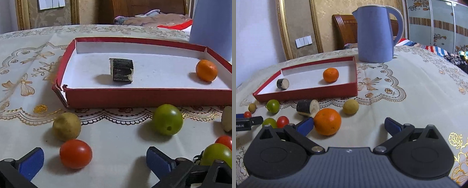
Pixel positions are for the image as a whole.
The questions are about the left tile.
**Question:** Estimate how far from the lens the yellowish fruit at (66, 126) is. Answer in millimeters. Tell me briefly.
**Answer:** The depth of the yellowish fruit at (66, 126) is 158 mm.

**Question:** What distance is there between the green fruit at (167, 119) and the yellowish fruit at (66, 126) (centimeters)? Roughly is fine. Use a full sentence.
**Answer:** The green fruit at (167, 119) and the yellowish fruit at (66, 126) sit about 10 cm from each other.

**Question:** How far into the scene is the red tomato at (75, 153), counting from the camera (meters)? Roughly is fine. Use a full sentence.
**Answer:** From where the picture was taken, the red tomato at (75, 153) is about 0.13 m away.

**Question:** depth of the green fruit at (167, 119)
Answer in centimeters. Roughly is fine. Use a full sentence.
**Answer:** The camera sees the green fruit at (167, 119) at a depth of 17 cm.

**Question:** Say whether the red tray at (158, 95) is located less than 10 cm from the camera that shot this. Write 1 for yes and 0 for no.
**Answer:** 0

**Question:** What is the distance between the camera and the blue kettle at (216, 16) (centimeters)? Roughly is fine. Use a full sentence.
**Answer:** Measured from the camera, the blue kettle at (216, 16) is 39 cm away.

